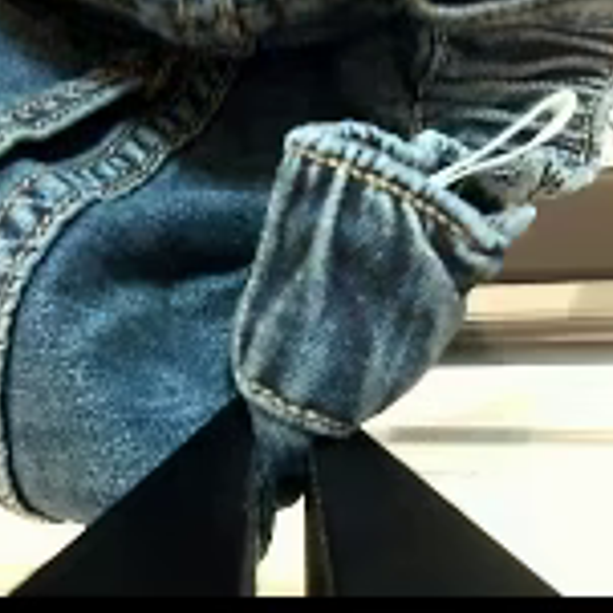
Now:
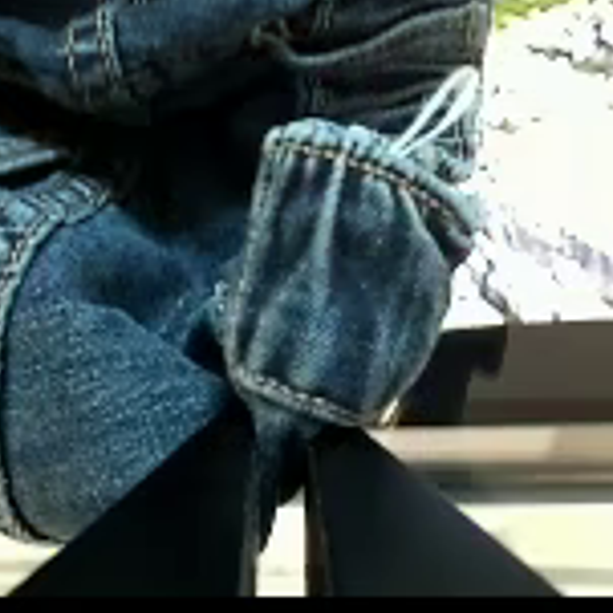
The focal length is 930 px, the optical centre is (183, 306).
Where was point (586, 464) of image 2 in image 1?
[612, 327]
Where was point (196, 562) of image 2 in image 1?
on the gripper
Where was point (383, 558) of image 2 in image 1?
on the gripper
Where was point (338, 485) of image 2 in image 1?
on the gripper
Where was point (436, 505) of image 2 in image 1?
on the gripper
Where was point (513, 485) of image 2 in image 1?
[534, 348]
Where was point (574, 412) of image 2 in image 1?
[603, 271]
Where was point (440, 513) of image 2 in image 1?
on the gripper
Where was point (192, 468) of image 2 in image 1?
on the gripper
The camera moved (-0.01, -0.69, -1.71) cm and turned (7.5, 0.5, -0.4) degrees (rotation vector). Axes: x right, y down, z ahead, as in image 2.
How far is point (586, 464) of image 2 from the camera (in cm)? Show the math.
In image 1: (612, 327)
Lens distortion: small
Corrected for the turn = (612, 327) rotated by (-7.5, -0.5, 0.4) degrees = (607, 453)
Shift in x = 607 − 586 = 21 px
Pixels from centre = 607 − 183 = 424 px
Depth = (focal length × move right − pixels from centre × move ahead) / shift = (930 × (-0.01) − 424 × (-1.71)) / 21 = (-9.3 − (-725.04)) / 21 = 715.74 / 21 = 34.1 cm
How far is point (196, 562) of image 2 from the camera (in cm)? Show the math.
In image 1: it moves with the camera, so can't triangulate
Depth ≈ 10.5 cm
